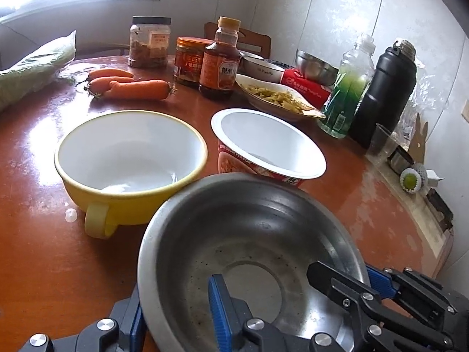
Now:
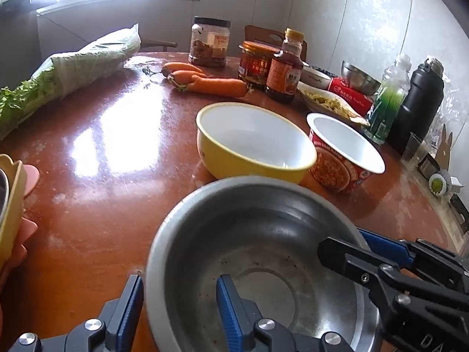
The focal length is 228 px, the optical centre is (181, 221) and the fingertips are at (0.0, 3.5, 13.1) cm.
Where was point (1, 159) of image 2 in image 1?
out of view
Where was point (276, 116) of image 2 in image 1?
[176, 120]
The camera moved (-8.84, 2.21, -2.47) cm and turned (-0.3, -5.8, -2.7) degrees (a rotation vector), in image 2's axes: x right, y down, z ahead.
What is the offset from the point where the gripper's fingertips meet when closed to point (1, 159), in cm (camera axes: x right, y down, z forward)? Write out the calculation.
In image 1: out of view, so can't triangulate
Depth by eye ≈ 13.2 cm
Right of the camera ≈ -14.1 cm
Down from the camera ≈ -4.9 cm
Offset = (right, down, depth) − fingertips = (-14.1, -4.9, 13.2) − (0.0, 3.5, 13.1) = (-14.1, -8.4, 0.1) cm
If I closed now, would that point be between the fingertips? no
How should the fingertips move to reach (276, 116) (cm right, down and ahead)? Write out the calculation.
In image 1: (176, 120)
Lens distortion: too large to triangulate
Depth by eye ≈ 21.2 cm
Right of the camera ≈ 10.2 cm
Down from the camera ≈ -11.4 cm
Offset = (right, down, depth) − fingertips = (10.2, -11.4, 21.2) − (0.0, 3.5, 13.1) = (10.2, -14.9, 8.1) cm
If I closed now, would that point be between the fingertips? no
